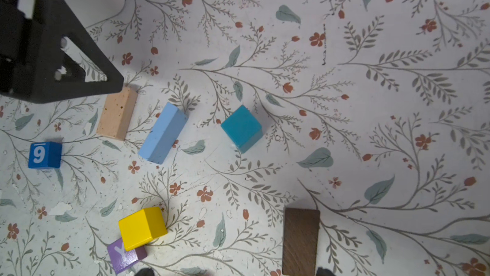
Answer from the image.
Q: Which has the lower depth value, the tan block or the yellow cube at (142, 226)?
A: yellow cube
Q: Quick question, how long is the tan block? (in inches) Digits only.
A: 2.3
